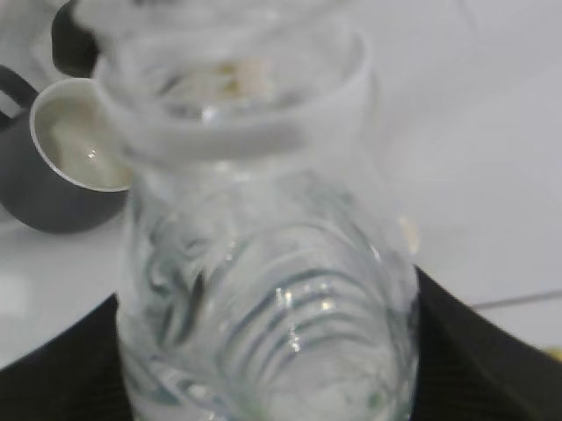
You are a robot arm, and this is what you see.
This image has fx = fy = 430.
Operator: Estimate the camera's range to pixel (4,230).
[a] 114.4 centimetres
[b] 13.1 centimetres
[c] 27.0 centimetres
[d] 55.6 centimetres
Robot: c
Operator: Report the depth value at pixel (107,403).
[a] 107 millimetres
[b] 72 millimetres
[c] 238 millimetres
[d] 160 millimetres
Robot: b
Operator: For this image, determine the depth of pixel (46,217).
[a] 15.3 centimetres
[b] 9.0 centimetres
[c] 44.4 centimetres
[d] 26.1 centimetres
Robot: d
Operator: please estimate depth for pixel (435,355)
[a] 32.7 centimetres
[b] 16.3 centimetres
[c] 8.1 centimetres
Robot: c
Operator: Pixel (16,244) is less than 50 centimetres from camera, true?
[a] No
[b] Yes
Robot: b
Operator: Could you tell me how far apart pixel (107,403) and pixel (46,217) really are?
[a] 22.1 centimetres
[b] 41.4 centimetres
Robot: a
